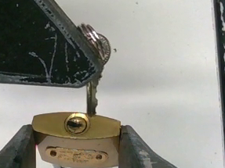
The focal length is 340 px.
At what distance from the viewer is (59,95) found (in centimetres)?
37.5

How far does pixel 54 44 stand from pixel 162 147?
0.24 metres

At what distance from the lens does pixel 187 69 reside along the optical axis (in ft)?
1.02

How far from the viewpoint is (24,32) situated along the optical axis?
0.11 m

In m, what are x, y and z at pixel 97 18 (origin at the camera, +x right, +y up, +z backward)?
(-0.016, 0.065, -0.336)

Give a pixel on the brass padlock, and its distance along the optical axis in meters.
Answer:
(78, 148), 0.138 meters

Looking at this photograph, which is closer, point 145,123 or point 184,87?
point 184,87

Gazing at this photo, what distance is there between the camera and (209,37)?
29.6 cm

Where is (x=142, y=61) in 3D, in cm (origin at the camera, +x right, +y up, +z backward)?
(2.7, 2.2, -32.6)

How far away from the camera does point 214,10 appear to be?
0.29 metres

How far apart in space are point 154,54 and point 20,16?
8.80 inches

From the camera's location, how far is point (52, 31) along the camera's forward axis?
0.11m

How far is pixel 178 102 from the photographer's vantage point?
0.32 meters

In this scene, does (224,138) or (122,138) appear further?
(224,138)

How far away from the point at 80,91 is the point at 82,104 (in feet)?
0.05

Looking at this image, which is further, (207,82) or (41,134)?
(207,82)

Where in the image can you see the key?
(91, 95)

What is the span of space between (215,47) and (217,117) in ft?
0.21

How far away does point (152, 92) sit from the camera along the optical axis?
12.95 inches
